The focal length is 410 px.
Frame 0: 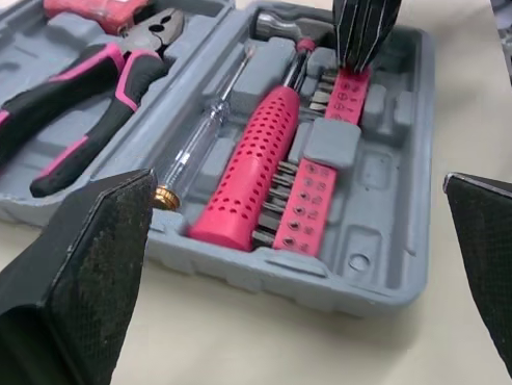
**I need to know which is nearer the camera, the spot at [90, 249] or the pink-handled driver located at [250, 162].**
Of the spot at [90, 249] and the pink-handled driver located at [250, 162], the camera is closer to the spot at [90, 249].

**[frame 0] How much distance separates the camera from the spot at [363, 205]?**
The distance between the lens and the spot at [363, 205] is 6.8 inches.

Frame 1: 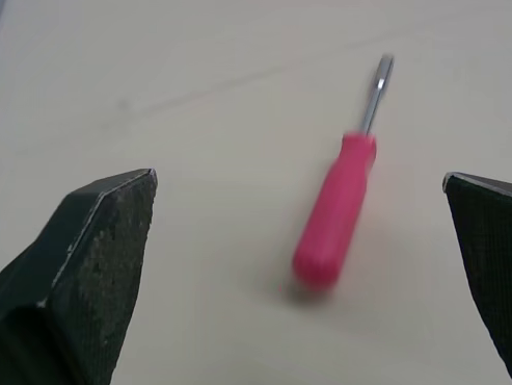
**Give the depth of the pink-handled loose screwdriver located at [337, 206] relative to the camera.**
Seen from the camera, the pink-handled loose screwdriver located at [337, 206] lies at a depth of 7.0 inches.

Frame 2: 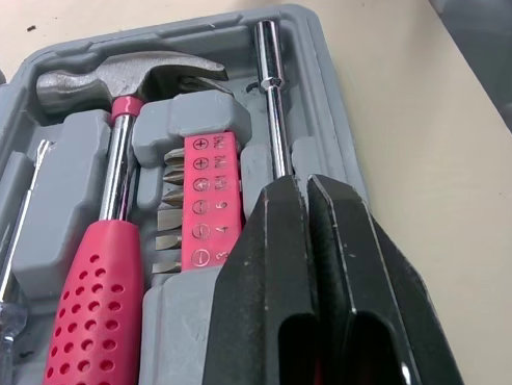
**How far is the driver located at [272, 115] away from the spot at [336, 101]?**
The vector from the driver located at [272, 115] to the spot at [336, 101] has a length of 0.9 inches.

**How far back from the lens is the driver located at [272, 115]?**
Relative to the camera, the driver located at [272, 115] sits at a depth of 5.4 inches.

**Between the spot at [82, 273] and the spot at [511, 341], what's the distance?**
As the crow flies, the spot at [82, 273] to the spot at [511, 341] is 4.3 inches.

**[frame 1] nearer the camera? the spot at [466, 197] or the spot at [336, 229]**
Checking the spot at [466, 197] against the spot at [336, 229], the one with less depth is the spot at [466, 197].

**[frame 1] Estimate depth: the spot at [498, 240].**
The camera depth at the spot at [498, 240] is 2.9 inches.

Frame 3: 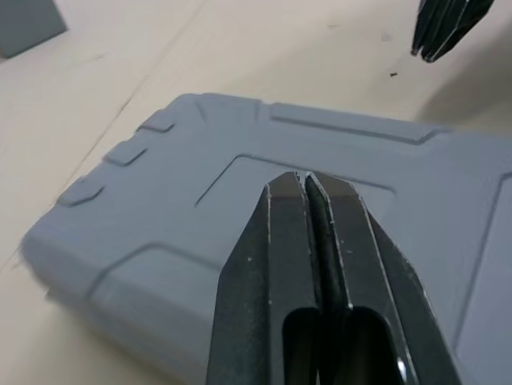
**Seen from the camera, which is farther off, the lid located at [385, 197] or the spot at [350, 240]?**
Seen from the camera, of the lid located at [385, 197] and the spot at [350, 240] the further one is the lid located at [385, 197].

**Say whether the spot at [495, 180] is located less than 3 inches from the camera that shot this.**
no

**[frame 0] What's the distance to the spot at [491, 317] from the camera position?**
The range from the camera to the spot at [491, 317] is 3.0 inches.

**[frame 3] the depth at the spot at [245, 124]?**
The camera sees the spot at [245, 124] at a depth of 6.6 inches.

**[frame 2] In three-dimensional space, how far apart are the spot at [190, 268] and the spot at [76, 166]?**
The actual distance between the spot at [190, 268] and the spot at [76, 166] is close to 2.3 inches.

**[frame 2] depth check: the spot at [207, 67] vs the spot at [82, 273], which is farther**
Between the spot at [207, 67] and the spot at [82, 273], the object deeper in the scene is the spot at [207, 67].

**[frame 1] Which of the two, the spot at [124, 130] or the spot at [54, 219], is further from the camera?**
Out of the spot at [124, 130] and the spot at [54, 219], the one further from the camera is the spot at [124, 130].

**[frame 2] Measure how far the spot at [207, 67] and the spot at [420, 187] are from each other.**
The Euclidean distance from the spot at [207, 67] to the spot at [420, 187] measures 3.6 inches.

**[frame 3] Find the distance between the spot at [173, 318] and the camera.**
The spot at [173, 318] appears at a camera distance of 4.1 inches.

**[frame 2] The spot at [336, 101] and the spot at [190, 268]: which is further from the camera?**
Ranking the spot at [336, 101] and the spot at [190, 268] by depth, the farther comes out as the spot at [336, 101].

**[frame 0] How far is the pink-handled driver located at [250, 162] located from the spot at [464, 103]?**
A straight line from the pink-handled driver located at [250, 162] to the spot at [464, 103] would be 6.4 inches long.

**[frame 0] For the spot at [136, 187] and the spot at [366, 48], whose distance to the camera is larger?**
From the camera's viewpoint, the farther of the spot at [136, 187] and the spot at [366, 48] is the spot at [366, 48].

